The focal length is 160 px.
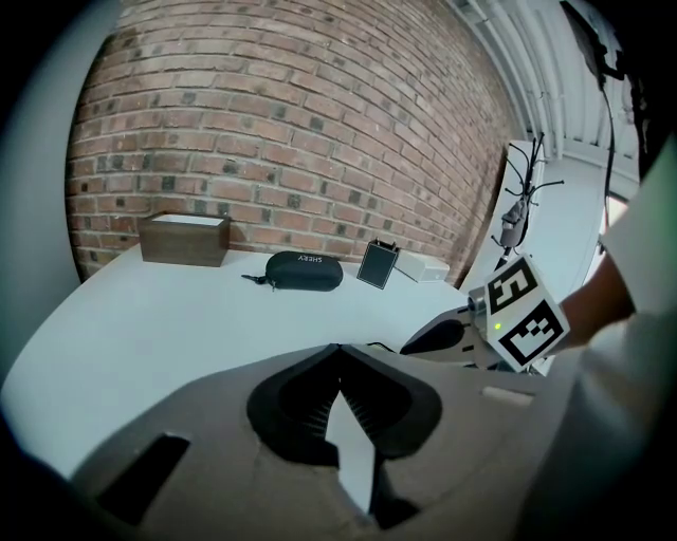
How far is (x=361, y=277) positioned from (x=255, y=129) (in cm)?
50.2

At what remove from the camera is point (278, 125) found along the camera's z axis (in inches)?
12.74

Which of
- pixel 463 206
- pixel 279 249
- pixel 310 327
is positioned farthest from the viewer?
pixel 463 206

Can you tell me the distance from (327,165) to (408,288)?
47.2 cm

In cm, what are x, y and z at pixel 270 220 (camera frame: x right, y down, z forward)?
(-19.8, -13.5, 43.5)

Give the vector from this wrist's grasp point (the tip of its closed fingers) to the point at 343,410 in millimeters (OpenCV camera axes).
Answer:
(-2, 108, 33)

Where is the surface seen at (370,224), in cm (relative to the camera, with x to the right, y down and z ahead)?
(12.1, -15.8, 58.0)

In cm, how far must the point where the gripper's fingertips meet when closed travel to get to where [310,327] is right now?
15.8

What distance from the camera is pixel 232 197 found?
1.192 ft

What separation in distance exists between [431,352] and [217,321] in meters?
0.294

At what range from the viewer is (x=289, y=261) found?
0.298 metres

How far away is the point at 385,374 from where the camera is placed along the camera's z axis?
0.061 meters

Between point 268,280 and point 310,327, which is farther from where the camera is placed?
point 268,280

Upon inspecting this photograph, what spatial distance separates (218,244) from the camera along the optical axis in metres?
0.296

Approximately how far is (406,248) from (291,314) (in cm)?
63.3

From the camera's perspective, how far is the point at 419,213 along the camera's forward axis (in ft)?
2.161

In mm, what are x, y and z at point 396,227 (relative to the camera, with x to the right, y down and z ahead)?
(242, -163, 638)

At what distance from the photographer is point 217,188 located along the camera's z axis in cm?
33.6

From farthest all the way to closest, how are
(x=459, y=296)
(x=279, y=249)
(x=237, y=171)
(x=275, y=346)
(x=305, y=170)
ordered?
(x=459, y=296), (x=279, y=249), (x=305, y=170), (x=237, y=171), (x=275, y=346)

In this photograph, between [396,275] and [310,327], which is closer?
[310,327]

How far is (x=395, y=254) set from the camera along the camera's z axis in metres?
0.408

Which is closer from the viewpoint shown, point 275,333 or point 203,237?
point 275,333

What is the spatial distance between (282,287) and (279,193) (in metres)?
0.271

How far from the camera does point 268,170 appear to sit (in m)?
0.371

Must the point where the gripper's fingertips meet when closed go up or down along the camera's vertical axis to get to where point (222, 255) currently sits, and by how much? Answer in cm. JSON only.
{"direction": "up", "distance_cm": 8.1}

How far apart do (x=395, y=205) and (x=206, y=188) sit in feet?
2.050

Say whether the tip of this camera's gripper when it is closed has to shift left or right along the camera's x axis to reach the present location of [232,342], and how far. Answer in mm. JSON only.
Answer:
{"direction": "left", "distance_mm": 149}
